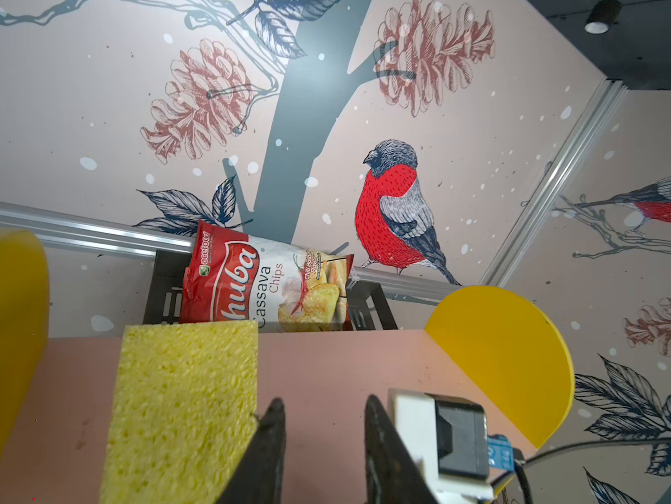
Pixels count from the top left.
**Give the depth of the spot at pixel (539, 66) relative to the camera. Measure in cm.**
Approximately 57 cm

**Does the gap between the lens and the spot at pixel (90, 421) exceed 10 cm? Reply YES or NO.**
YES

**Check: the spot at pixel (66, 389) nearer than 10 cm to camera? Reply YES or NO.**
NO

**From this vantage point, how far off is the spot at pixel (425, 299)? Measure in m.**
Approximately 0.77 m

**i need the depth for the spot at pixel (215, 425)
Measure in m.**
Approximately 0.15 m

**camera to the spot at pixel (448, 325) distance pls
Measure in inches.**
Approximately 19 in

